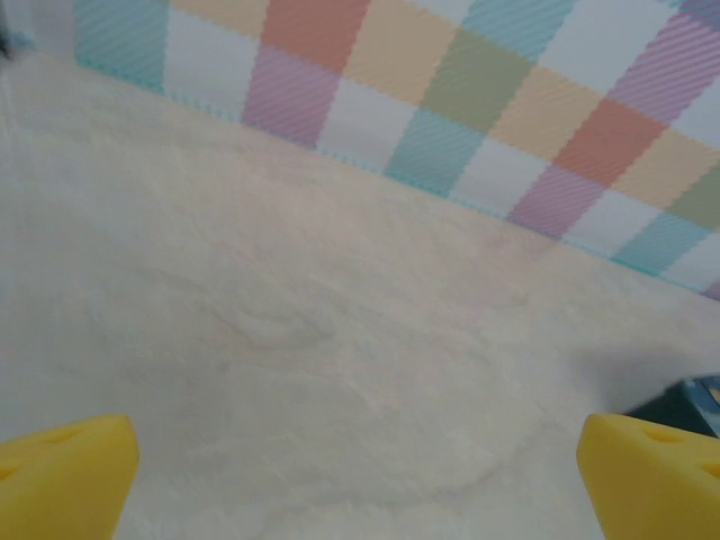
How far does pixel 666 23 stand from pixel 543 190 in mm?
196

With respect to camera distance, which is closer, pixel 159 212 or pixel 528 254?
pixel 159 212

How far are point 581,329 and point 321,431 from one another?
321 millimetres

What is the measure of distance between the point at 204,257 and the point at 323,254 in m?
0.102

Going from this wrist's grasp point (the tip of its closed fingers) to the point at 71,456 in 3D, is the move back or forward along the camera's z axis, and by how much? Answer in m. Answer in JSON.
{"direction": "back", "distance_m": 0.019}

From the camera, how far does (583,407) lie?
38.8 cm

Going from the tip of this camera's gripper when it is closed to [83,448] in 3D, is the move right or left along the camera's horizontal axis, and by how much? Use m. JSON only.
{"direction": "left", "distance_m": 0.048}

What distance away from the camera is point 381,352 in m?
0.344

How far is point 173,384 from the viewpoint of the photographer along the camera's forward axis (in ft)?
0.881

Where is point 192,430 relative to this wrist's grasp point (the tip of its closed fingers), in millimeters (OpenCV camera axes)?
(-94, 57, 162)

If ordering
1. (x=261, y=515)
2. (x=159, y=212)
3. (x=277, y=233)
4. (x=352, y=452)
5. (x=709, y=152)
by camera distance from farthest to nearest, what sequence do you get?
(x=709, y=152)
(x=277, y=233)
(x=159, y=212)
(x=352, y=452)
(x=261, y=515)

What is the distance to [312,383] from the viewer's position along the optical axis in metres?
0.304

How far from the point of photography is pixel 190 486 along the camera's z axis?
23.6 centimetres

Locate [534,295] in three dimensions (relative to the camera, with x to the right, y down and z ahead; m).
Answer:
(0.194, 0.025, 0.471)

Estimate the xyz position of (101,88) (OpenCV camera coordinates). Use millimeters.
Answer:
(-245, -179, 426)

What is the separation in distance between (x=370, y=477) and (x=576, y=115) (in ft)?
1.387

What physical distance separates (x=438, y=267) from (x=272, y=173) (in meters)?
0.188

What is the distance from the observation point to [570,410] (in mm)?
381

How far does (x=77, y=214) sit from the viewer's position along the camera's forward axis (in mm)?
321

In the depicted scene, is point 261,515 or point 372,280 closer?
point 261,515

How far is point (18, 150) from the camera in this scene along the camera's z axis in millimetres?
339

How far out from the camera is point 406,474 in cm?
28.6

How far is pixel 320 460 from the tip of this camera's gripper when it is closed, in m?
0.198

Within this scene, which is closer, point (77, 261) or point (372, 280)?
point (77, 261)

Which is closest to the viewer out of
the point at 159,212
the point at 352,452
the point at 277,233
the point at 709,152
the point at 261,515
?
the point at 261,515

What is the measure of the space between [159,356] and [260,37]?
32.2 centimetres

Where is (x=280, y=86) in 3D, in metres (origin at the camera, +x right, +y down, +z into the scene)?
(-0.076, -0.195, 0.462)
